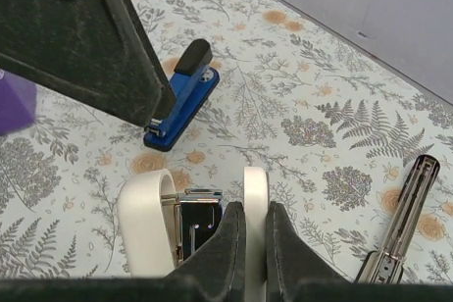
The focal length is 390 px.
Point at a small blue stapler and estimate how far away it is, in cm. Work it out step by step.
Location: (195, 79)
Endpoints: (148, 147), (211, 52)
Apparent size = sqrt((211 - 148)^2 + (147 - 52)^2) = 114 px
Real size ≈ 14.9 cm
Distance = focal length * real size / apparent size = 390 * 14.9 / 114 = 51.0 cm
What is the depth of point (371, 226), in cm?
41.0
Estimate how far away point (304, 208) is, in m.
0.42
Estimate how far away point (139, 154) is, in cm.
45.7
